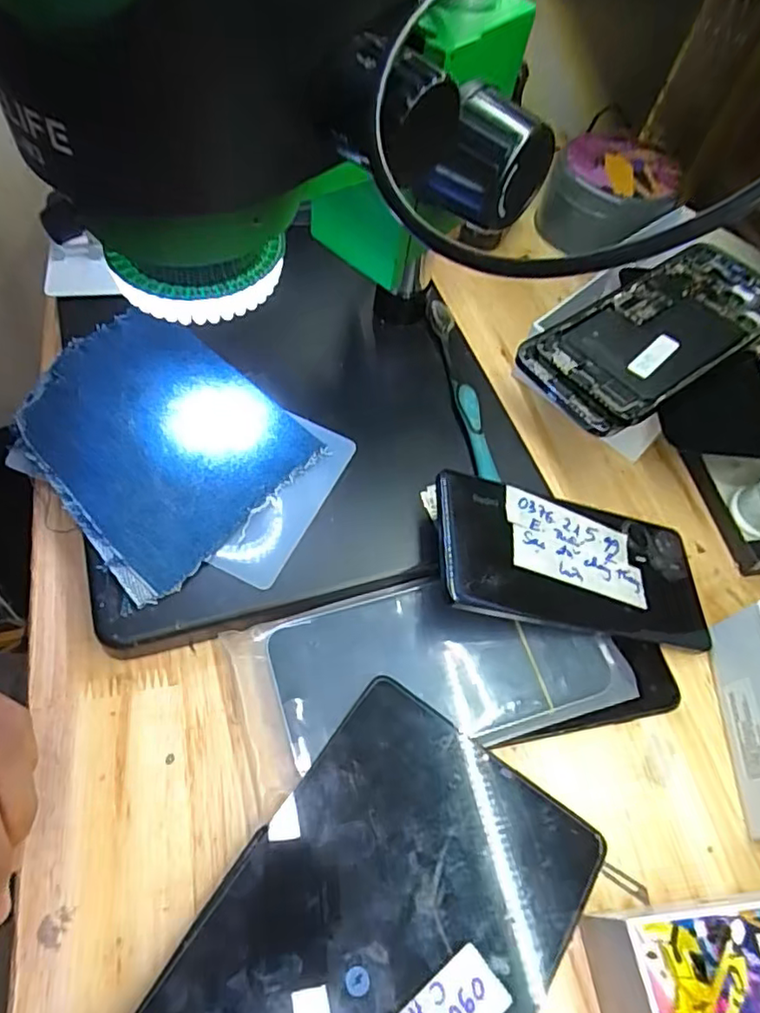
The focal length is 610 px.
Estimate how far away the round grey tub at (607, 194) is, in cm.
48.8
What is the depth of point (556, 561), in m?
0.314
